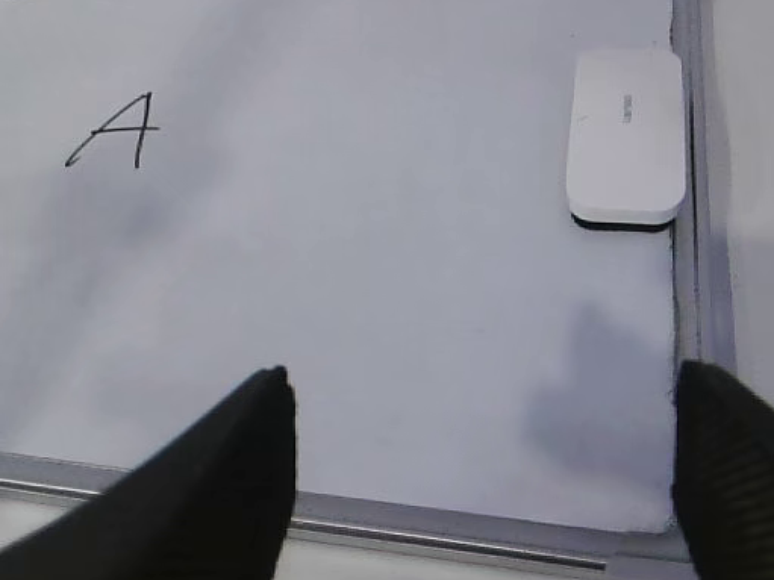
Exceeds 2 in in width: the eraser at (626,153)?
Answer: yes
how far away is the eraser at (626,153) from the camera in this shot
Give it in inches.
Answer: approximately 16.0 in
